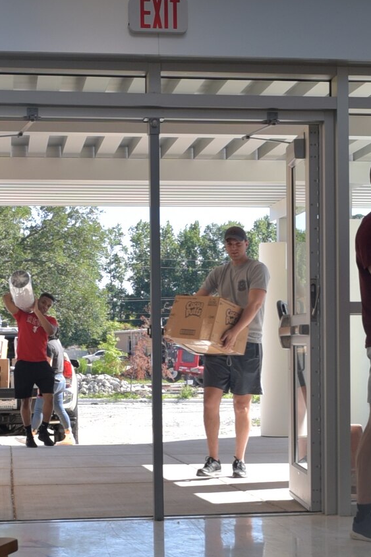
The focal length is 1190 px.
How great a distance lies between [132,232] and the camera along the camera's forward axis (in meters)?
11.1

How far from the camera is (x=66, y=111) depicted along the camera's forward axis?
6.19m

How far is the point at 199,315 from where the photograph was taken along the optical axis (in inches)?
269

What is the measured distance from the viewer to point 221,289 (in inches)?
282

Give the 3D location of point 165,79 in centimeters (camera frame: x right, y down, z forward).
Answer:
(-10, -102, 632)

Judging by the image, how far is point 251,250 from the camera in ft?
27.4

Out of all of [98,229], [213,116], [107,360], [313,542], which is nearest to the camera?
[313,542]

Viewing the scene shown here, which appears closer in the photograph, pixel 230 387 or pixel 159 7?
pixel 159 7

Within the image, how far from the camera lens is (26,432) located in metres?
10.2

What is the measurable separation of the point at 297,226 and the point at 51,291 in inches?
162

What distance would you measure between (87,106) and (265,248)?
487 centimetres

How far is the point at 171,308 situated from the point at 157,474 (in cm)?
115

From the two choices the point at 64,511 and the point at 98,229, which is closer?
the point at 64,511

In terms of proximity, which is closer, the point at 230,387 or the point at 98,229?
the point at 230,387

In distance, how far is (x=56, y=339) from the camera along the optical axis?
9.65m

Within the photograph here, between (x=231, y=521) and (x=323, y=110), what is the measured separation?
219 centimetres

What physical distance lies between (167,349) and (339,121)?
165 cm

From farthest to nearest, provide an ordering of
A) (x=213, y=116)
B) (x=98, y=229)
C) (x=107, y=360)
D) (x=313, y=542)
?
1. (x=107, y=360)
2. (x=98, y=229)
3. (x=213, y=116)
4. (x=313, y=542)

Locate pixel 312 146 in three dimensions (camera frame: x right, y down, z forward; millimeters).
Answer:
(672, -696, 6408)

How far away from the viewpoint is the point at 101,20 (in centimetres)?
609

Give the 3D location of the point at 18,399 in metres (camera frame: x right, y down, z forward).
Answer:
(-1.40, 1.02, 10.08)

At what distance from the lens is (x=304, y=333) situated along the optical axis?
21.3 feet

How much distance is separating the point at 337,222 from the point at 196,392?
25.0ft
